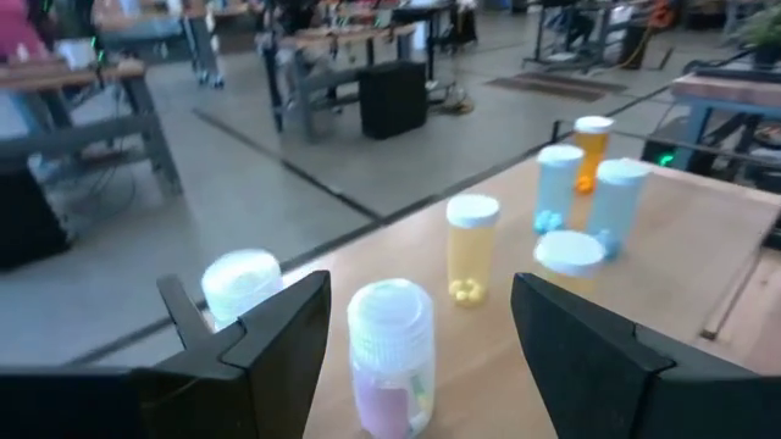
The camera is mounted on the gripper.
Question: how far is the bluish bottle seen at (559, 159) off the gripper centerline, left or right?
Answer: 0.101 metres to the right

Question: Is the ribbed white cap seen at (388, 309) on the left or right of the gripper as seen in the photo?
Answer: left

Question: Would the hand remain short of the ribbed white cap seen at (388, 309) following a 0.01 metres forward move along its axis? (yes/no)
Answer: yes

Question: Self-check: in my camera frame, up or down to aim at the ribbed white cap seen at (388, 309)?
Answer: down

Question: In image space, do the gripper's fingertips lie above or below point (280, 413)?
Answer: above

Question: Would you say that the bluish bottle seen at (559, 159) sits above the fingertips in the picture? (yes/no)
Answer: yes

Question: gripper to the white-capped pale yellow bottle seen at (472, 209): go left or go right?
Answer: right

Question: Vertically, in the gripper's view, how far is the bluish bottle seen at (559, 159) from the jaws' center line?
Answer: 0.005 metres up

